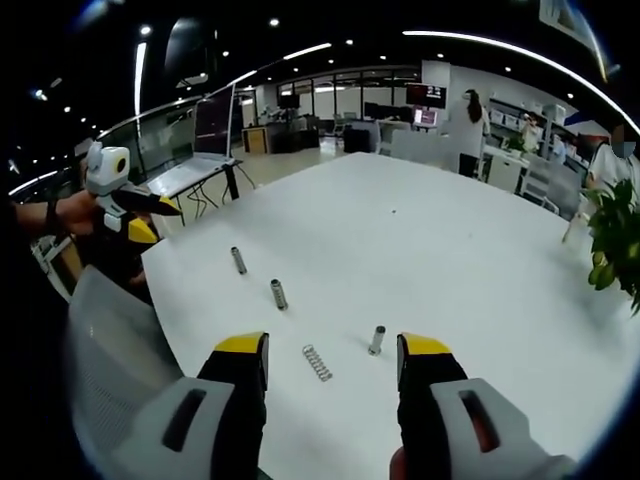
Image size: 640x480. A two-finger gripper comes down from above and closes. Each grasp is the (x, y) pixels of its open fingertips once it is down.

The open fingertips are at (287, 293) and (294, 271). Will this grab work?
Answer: No

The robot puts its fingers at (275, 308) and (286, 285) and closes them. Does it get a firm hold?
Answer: Yes

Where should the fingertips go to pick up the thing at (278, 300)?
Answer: [[271, 311], [286, 282]]

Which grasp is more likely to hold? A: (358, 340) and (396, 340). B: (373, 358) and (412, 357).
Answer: A

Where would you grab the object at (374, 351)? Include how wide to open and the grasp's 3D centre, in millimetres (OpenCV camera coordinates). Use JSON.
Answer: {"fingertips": [[357, 353], [396, 333]], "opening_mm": 57, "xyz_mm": [61, 121, 235]}

